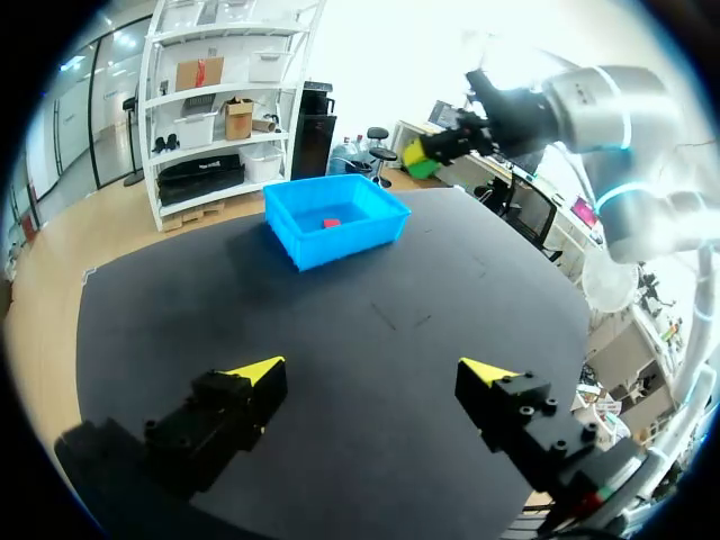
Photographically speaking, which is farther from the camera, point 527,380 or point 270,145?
point 270,145

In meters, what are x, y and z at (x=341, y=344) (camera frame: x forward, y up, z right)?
(0.283, -0.086, -0.036)

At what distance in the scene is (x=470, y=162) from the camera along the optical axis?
256.5cm

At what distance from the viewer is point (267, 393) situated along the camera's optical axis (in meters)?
0.086

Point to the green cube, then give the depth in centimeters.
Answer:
[423, 168], 27.0 centimeters

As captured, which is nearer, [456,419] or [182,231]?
[456,419]

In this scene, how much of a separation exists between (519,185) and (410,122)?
65.15 inches

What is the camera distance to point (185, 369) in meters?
0.198

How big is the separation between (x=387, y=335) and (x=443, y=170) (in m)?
3.164

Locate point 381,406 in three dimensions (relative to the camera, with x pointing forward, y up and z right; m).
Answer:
(0.239, -0.149, 0.013)

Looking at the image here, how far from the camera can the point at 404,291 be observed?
0.376m

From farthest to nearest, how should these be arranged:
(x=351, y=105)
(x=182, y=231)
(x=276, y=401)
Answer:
(x=351, y=105)
(x=182, y=231)
(x=276, y=401)

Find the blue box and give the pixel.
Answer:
(338, 234)

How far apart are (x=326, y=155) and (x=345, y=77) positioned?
865mm

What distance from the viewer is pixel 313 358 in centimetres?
26.3

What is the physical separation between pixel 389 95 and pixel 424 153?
8.556ft

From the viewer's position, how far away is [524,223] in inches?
55.96

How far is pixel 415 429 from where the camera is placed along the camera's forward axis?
0.226m

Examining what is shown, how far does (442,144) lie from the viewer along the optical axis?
22.0 centimetres
